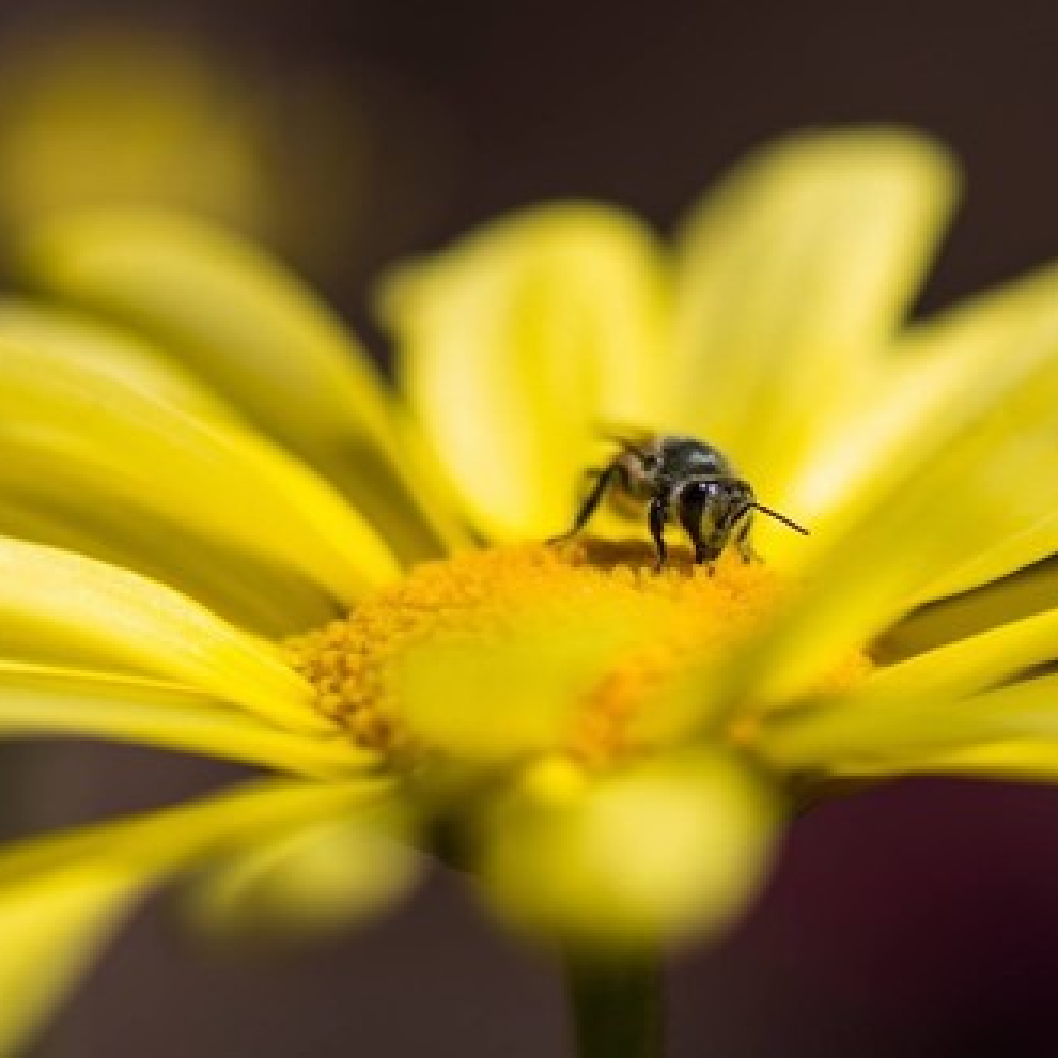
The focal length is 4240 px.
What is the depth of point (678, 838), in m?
0.096
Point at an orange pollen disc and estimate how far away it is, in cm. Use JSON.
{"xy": [543, 617], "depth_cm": 11.8}
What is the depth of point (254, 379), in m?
0.144
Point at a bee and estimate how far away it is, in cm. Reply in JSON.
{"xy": [681, 495], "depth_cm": 12.8}
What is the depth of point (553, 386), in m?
0.145
